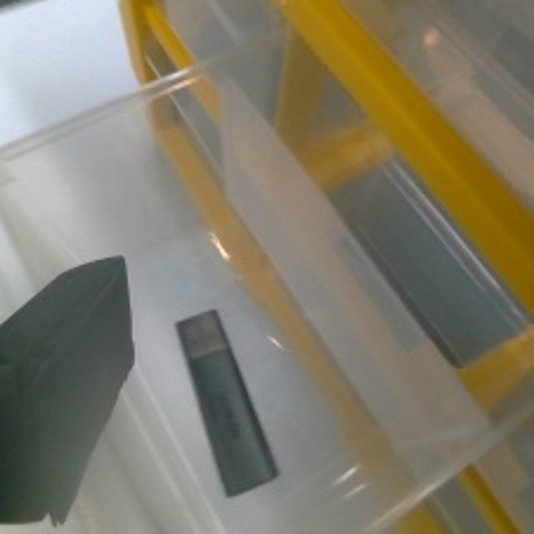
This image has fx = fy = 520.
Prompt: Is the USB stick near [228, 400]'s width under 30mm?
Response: Yep

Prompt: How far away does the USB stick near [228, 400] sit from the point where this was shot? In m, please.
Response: 0.176m

